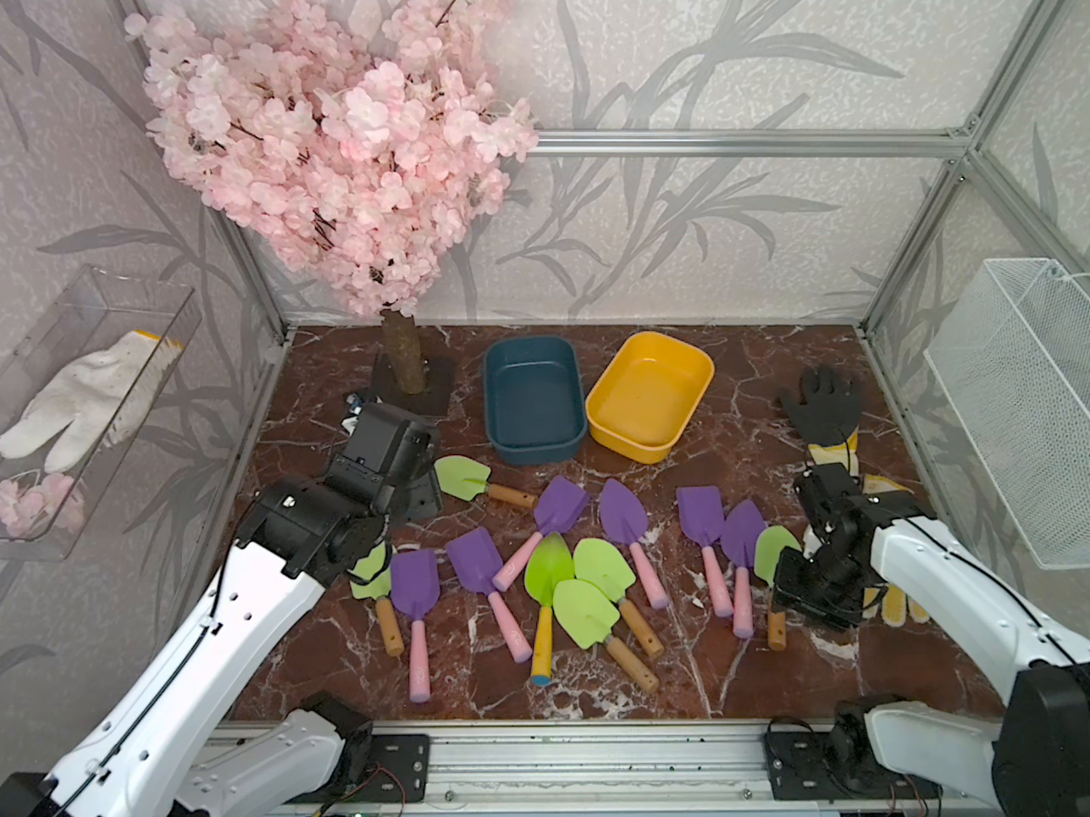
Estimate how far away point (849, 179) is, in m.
1.04
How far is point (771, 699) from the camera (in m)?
0.81
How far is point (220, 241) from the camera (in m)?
1.07
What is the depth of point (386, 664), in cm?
82.4
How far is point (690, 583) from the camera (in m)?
0.90
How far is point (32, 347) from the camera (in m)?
0.68
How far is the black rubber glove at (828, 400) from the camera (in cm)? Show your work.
Real size ≈ 11.3 cm
Endpoints: (796, 388), (859, 413)
Size in pixels = √((859 − 796)² + (413 − 388)²) = 68 px
Focal length ≈ 620 px
Distance = focal length × real size ÷ size in pixels = 620 × 11.3 ÷ 68 = 103.0 cm
